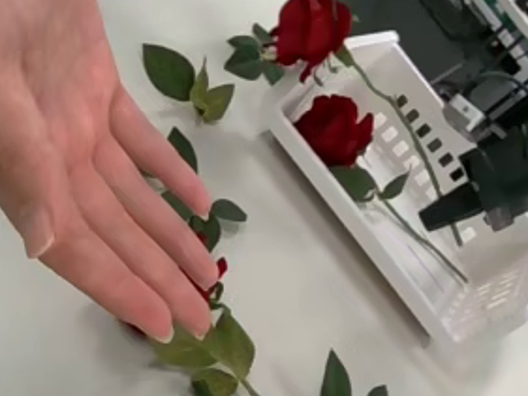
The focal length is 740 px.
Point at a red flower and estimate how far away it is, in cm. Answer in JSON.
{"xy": [335, 132], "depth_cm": 81.9}
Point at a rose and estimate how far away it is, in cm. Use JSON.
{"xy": [307, 29], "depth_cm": 72.1}
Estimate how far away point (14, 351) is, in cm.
45.4
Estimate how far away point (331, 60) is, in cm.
83.3
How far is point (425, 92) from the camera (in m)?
1.00
